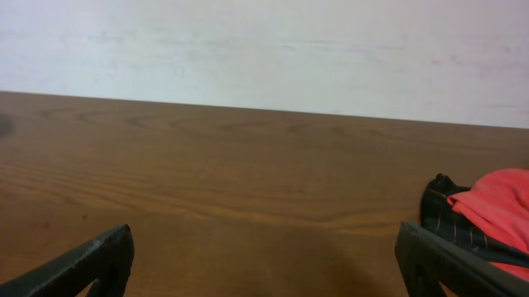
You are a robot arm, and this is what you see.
Q1. How far left/right must the TCP travel to sit in line with the red fabric near (x=493, y=205)?
A1. Right by 279 mm

Q2. How far to go forward till I'm level with the red fabric near (x=493, y=205)?
A2. 195 mm

